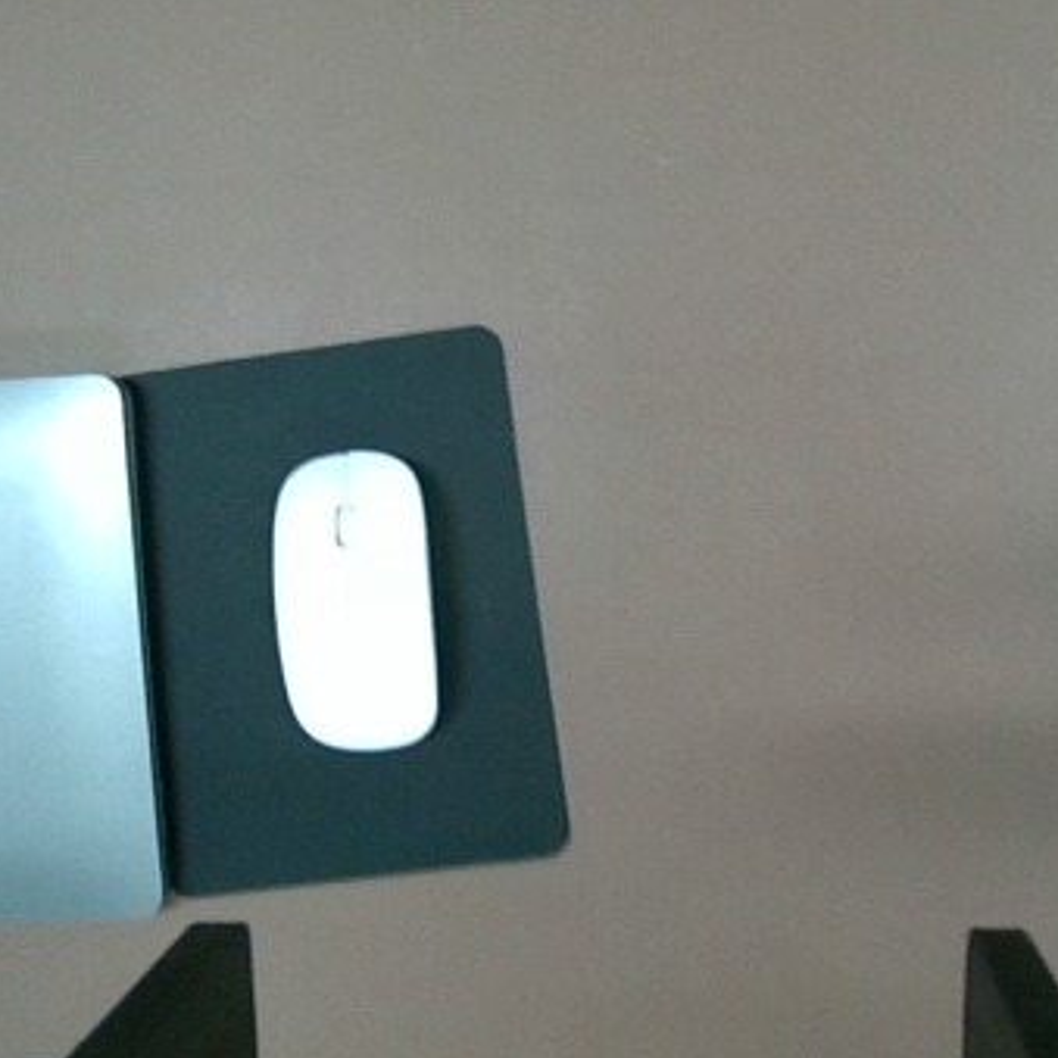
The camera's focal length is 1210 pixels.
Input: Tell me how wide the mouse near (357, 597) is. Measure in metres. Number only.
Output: 0.061
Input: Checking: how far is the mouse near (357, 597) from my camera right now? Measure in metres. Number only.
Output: 0.460
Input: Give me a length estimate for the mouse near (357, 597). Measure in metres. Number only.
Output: 0.114
